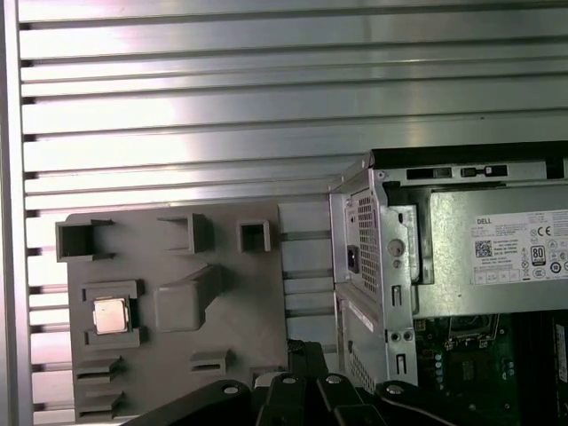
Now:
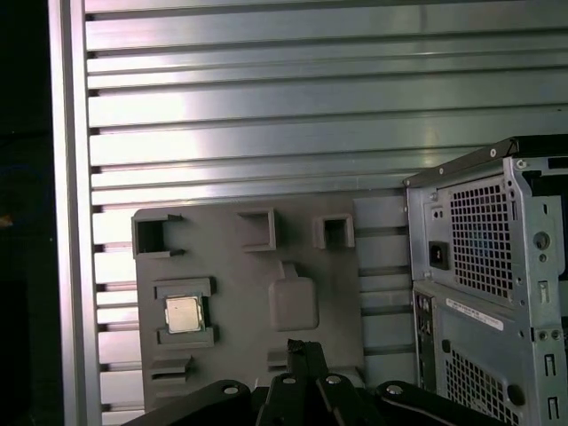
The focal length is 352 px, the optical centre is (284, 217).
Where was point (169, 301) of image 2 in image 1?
[96, 303]
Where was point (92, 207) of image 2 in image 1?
[26, 211]
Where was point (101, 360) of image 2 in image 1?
[34, 361]
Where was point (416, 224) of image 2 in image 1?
[339, 228]
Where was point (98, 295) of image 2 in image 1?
[31, 297]
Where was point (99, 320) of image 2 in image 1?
[32, 322]
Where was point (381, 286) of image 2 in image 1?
[306, 288]
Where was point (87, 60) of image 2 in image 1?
[21, 69]
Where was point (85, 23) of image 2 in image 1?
[19, 32]
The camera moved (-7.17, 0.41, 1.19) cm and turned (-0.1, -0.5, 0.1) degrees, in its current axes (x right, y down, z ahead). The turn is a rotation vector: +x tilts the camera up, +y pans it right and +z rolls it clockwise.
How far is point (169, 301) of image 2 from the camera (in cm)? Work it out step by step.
Match in image 1: (96, 303)
Lens distortion: small
Corrected for the turn = (96, 303) rotated by (0.1, 0.5, -0.1) degrees = (100, 302)
Disparity in x = 100 - 169 = -69 px
Pixels from centre = 100 - 284 = -184 px
Depth = (focal length · move right - pixels from centre · move ahead) / disparity = (352 · (-7.17) - (-184) · 1.19) / (-69) = (-2523.84 - (-218.96)) / (-69) = -2304.88 / (-69) = 33.4 cm
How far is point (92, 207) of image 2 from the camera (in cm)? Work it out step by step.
Match in image 1: (26, 211)
Lens distortion: small
Corrected for the turn = (26, 211) rotated by (0.1, 0.5, -0.1) degrees = (31, 211)
Disparity in x = 31 - 92 = -61 px
Pixels from centre = 31 - 284 = -253 px
Depth = (focal length · move right - pixels from centre · move ahead) / disparity = (352 · (-7.17) - (-253) · 1.19) / (-61) = (-2523.84 - (-301.07)) / (-61) = -2222.77 / (-61) = 36.4 cm
